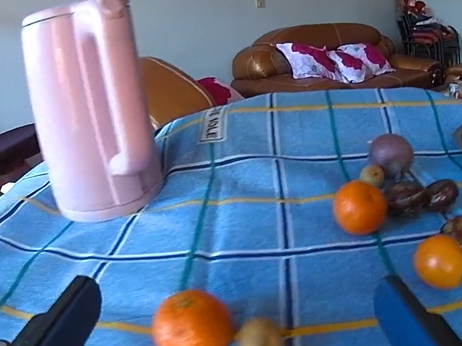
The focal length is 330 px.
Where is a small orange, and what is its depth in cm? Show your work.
Location: (360, 206)
Edge pixels: (346, 231), (372, 185)
Span in the image = √((372 − 346)² + (231 − 185)²) = 53 px
True span ≈ 4.3 cm
Distance = focal length × true span ÷ span in the image = 330 × 4.3 ÷ 53 = 26.8 cm
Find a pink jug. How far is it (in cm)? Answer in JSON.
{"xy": [88, 102], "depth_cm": 28.2}
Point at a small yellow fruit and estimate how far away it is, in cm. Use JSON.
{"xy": [259, 338], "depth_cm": 16.8}
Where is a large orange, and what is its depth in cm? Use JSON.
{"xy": [193, 325], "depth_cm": 16.9}
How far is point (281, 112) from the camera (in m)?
0.423
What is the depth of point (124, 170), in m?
0.284
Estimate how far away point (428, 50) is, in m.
3.206
